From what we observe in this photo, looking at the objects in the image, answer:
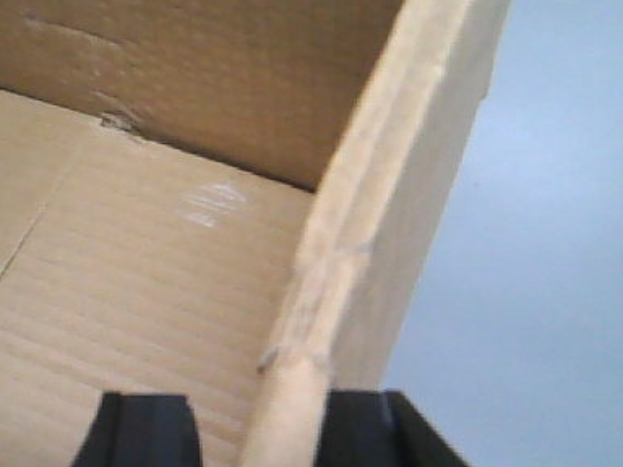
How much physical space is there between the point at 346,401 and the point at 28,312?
9.70 inches

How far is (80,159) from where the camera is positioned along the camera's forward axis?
354 millimetres

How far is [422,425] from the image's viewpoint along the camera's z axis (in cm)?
9.6

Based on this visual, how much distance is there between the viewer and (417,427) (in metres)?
0.10

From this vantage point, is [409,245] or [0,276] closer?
[409,245]

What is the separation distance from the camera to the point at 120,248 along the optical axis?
0.33m

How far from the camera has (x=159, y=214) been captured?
339 mm

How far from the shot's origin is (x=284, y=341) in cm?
9.5

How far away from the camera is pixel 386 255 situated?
12.0cm

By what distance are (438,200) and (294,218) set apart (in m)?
0.11

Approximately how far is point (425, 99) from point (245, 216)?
231 mm

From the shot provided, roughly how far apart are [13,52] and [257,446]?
0.30 meters

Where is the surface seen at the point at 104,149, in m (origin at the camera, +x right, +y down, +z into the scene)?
(-0.094, -0.038, 0.357)

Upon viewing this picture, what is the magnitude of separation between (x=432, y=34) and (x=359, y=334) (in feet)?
0.14

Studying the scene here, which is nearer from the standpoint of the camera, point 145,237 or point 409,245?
point 409,245

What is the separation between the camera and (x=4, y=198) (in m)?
0.34

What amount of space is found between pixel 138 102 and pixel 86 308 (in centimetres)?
9.4

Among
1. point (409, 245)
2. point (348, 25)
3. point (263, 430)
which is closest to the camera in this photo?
point (263, 430)

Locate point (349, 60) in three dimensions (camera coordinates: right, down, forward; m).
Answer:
(0.013, -0.058, 0.269)

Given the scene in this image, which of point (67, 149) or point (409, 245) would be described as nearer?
point (409, 245)

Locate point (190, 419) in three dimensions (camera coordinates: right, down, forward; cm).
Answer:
(-1.5, 2.3, 9.9)

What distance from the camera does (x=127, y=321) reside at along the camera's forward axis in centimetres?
31.0

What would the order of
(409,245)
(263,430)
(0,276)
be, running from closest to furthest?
(263,430), (409,245), (0,276)
